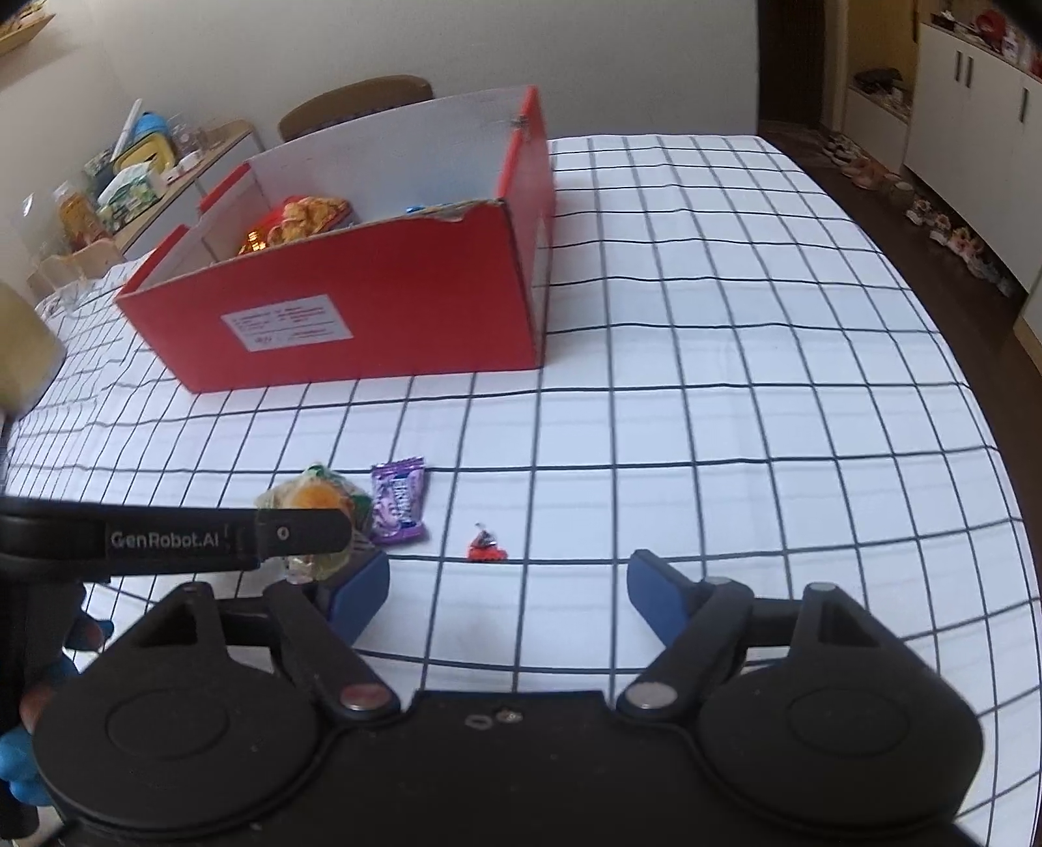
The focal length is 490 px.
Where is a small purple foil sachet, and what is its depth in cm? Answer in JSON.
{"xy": [396, 481], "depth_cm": 23.6}
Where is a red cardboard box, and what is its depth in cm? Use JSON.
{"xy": [443, 289], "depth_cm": 22.6}
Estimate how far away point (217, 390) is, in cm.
32.3
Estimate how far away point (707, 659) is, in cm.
6.5
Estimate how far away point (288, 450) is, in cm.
27.4
